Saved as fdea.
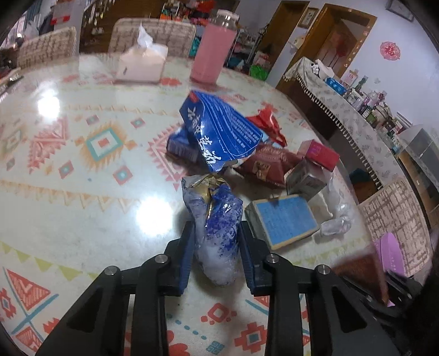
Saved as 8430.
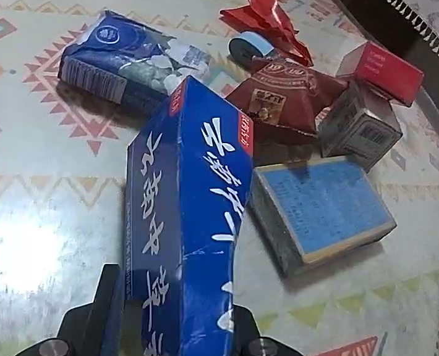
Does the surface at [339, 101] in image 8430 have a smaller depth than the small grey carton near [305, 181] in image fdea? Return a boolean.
False
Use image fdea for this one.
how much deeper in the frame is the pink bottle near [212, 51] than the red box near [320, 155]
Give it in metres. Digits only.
0.120
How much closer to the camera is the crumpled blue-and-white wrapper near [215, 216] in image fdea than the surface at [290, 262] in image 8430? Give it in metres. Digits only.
0.058
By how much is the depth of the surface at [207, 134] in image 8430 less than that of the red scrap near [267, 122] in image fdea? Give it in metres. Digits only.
0.179
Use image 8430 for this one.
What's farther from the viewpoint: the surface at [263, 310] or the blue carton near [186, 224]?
surface at [263, 310]
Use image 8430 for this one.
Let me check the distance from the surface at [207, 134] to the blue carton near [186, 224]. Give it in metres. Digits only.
0.034
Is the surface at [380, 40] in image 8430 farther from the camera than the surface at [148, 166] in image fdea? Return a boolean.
True
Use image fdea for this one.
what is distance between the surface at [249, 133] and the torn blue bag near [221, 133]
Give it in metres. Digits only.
0.028
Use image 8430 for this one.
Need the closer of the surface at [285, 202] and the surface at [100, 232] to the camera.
surface at [100, 232]
